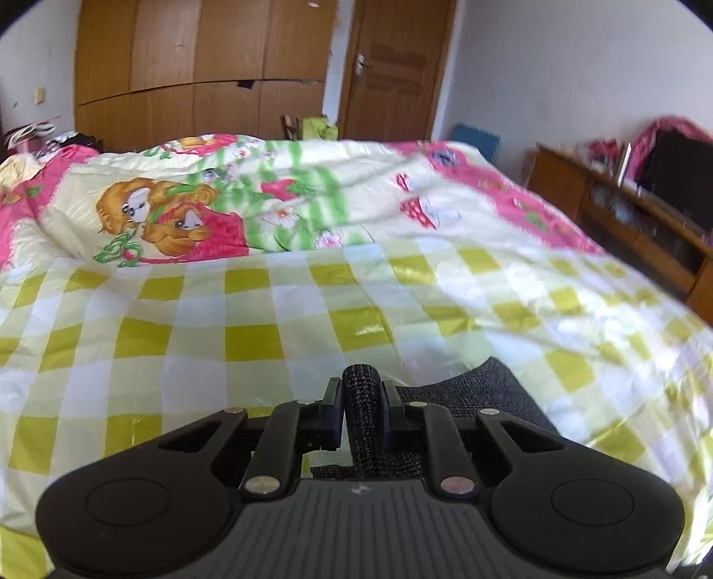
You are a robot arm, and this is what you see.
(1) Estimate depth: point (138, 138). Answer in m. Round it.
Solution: Approx. 1.47m.
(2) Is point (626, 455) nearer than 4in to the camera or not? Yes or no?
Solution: No.
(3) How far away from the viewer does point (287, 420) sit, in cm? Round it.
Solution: Approx. 9cm.
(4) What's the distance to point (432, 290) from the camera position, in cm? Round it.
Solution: Approx. 42cm.
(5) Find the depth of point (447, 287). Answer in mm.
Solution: Approx. 428mm.
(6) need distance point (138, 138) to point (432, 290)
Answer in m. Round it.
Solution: Approx. 2.04m.
